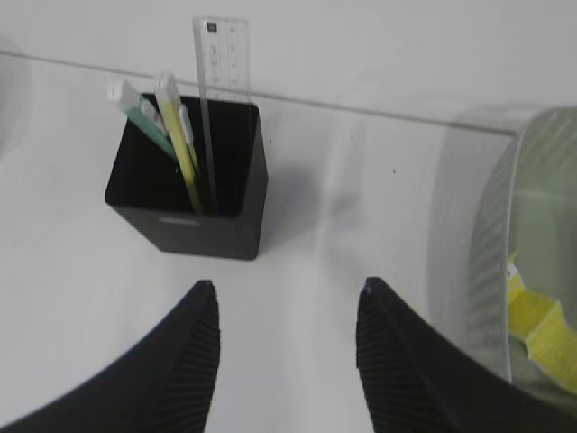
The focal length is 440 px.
Q: To tow the waste paper at <541, 319> further from the centre of the photo, which side of it should the rope be tied to, left or right?
A: right
Q: Where should a robot be, right or left of the basket at <491, 262>, to push it away from the side edge of the picture it's nearest?
A: right
